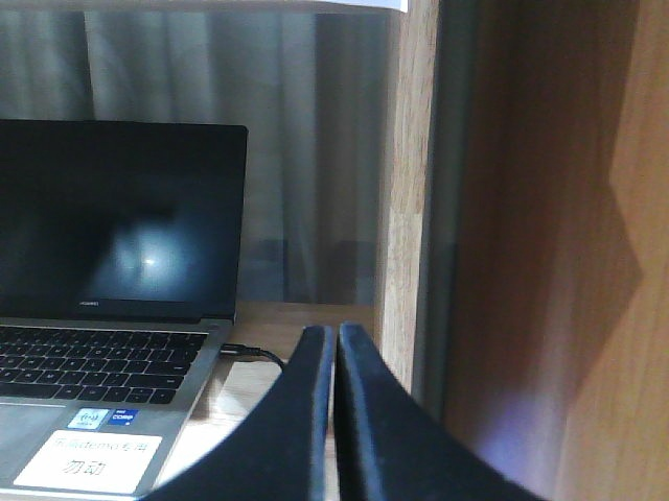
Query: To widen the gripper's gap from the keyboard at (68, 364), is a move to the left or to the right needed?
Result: Right.
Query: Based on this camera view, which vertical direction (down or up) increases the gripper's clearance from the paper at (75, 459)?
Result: Up.
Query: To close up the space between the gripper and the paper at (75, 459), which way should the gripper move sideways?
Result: Left.
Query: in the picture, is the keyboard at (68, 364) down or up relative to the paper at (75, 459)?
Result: Up.
